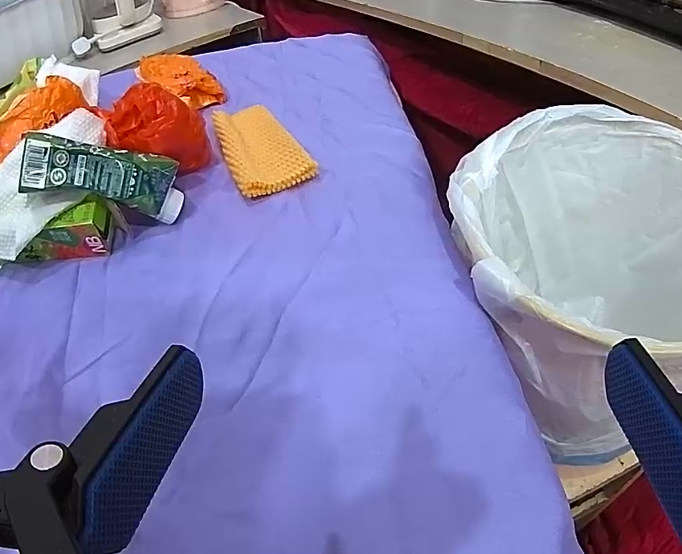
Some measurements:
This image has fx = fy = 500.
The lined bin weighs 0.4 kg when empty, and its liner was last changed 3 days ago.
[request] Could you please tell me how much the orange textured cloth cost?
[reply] Can't tell from the photo.
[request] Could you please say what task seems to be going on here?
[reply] Clearing rubbish off a covered table.
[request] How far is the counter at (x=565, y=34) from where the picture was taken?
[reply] About 20.2 inches
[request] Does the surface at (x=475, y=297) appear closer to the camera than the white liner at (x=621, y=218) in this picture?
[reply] Yes
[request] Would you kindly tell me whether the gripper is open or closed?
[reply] It is open.
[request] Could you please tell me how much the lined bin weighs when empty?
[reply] The lined bin weighs 0.4 kg when empty.
